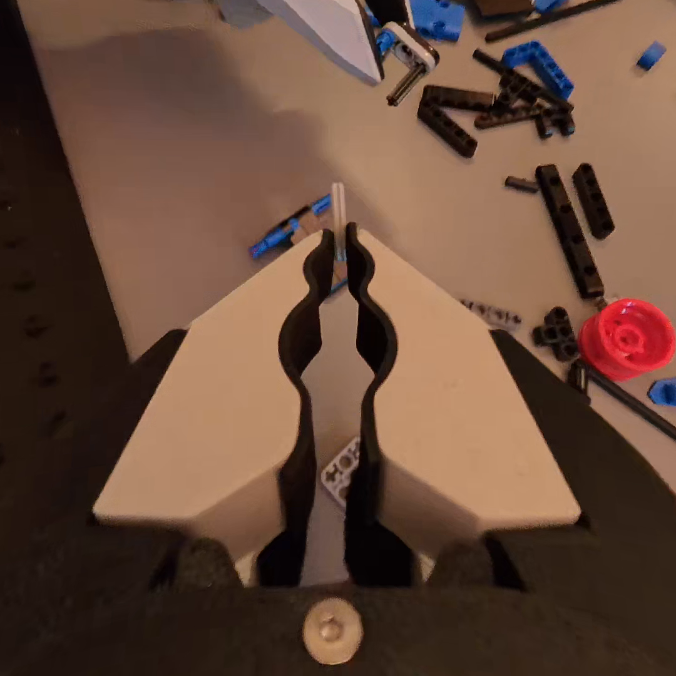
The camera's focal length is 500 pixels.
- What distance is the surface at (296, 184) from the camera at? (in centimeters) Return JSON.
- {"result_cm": 24.5}
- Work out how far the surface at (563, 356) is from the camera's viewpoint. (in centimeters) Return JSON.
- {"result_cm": 21.7}
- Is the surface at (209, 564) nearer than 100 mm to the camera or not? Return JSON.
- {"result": true}
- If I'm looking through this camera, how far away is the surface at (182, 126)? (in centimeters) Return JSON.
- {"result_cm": 25.4}
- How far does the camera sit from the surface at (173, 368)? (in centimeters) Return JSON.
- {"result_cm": 8.7}
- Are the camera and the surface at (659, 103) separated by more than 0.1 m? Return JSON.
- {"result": true}
